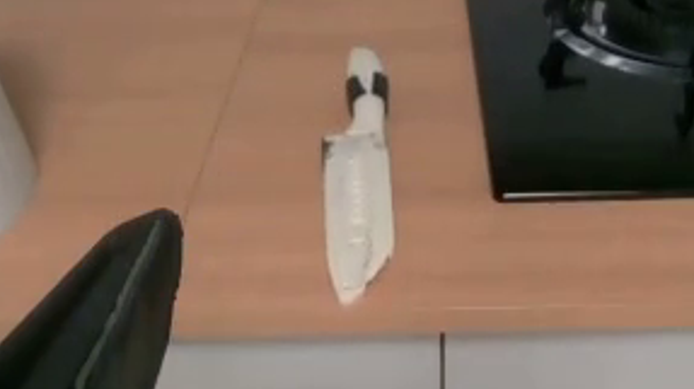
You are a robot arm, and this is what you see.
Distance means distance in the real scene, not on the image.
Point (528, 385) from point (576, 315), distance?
About 84 millimetres.
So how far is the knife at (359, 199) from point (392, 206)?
About 23 millimetres.
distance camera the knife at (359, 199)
About 438 millimetres.
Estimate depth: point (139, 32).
About 659 millimetres.
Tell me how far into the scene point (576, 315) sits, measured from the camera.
About 385 millimetres.
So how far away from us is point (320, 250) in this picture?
About 427 millimetres.
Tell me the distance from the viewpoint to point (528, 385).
About 451 millimetres.
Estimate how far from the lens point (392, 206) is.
About 449 millimetres.
